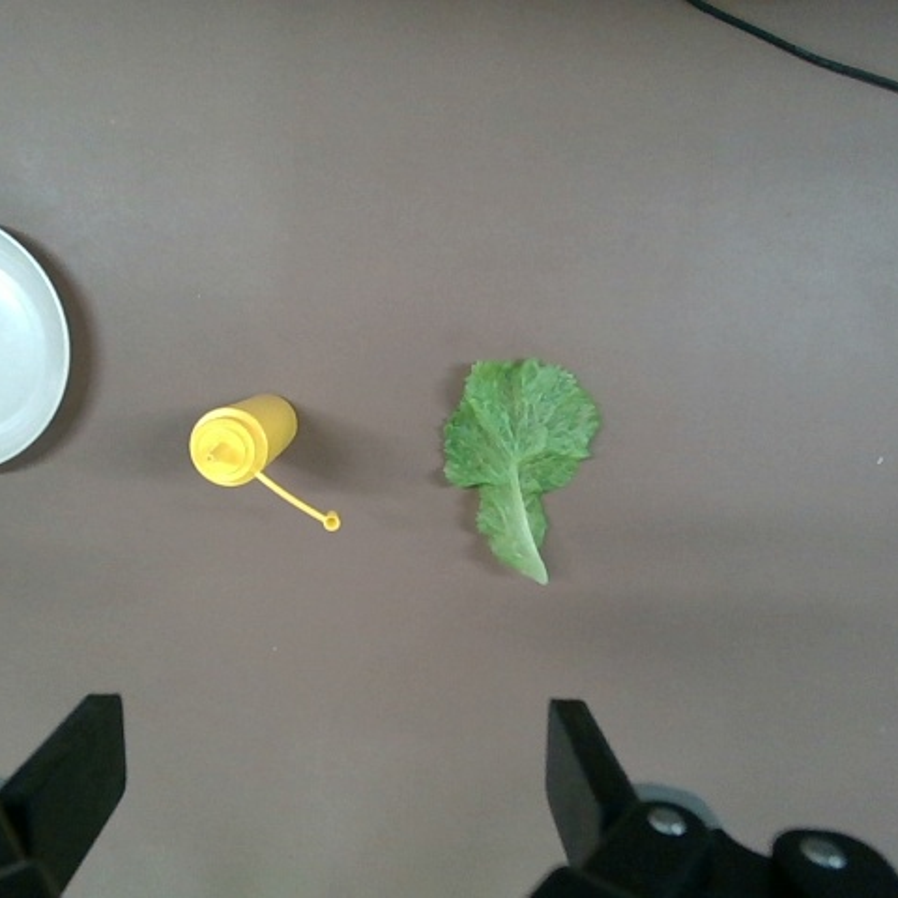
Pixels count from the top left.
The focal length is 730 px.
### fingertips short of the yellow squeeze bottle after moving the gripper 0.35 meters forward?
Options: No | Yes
No

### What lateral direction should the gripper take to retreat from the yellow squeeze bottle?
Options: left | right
right

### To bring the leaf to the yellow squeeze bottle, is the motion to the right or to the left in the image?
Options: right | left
left

